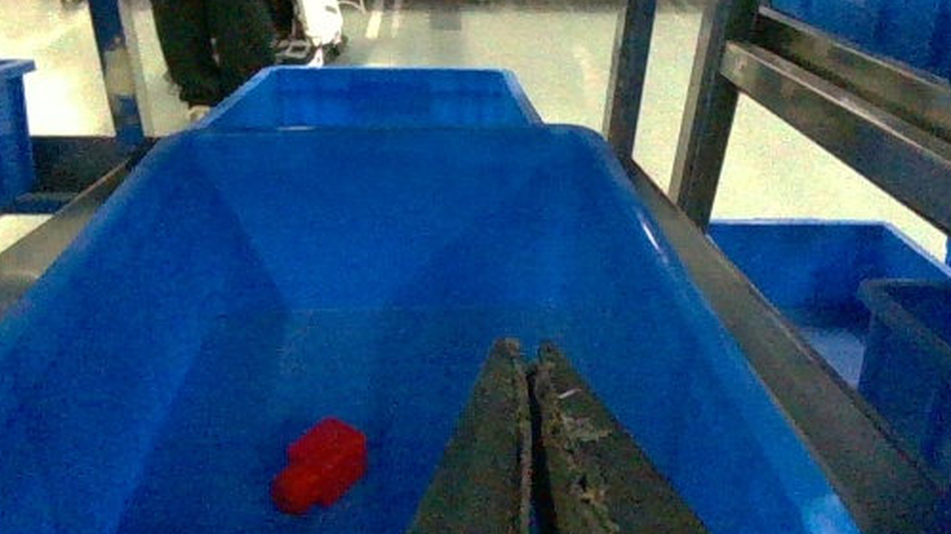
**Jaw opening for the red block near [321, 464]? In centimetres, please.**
4.4 centimetres

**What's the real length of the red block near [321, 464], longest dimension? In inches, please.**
2.5 inches

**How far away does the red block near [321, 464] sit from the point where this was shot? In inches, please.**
17.8 inches

